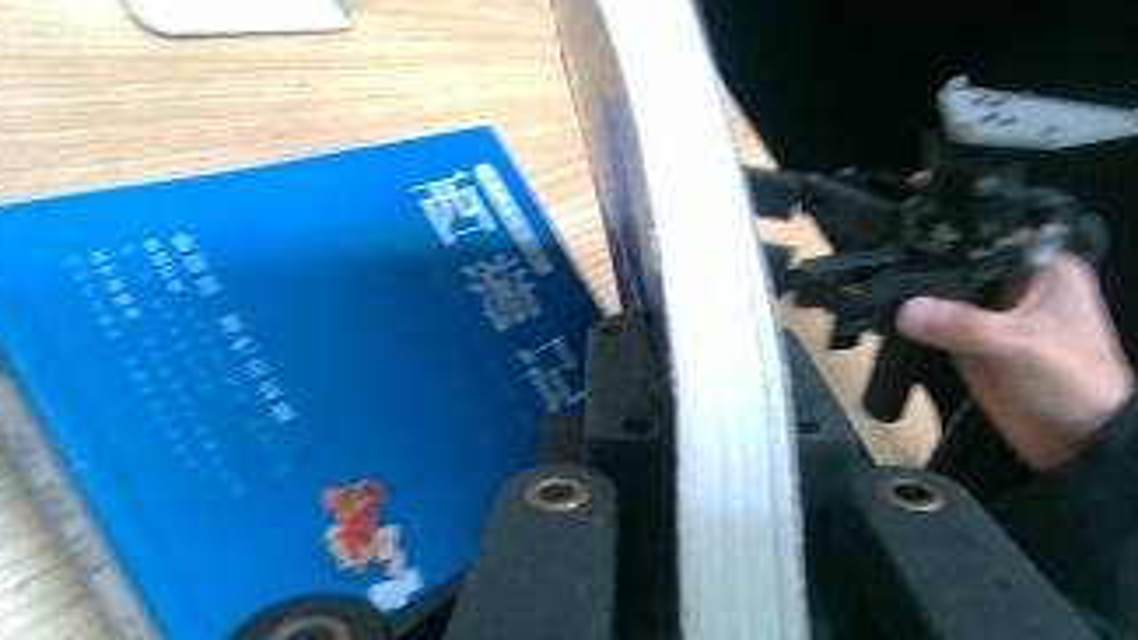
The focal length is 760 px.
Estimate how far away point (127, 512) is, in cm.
15.9
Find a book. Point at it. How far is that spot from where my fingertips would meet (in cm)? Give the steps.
Where the fingertips would meet: at (672, 382), depth: about 11.4 cm
Book: at (267, 344), depth: about 19.5 cm
Forward = object depth - fingertip depth = 19.5 - 11.4 = 8.1 cm
Right of the fingertips: about -9.7 cm
Down from the fingertips: about -0.4 cm
Distance = sqrt(forward^2 + right^2 + down^2) = sqrt(8.1^2 + (-9.7)^2 + (-0.4)^2) = 12.6 cm
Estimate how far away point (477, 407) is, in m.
0.228
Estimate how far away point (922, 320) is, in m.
0.315
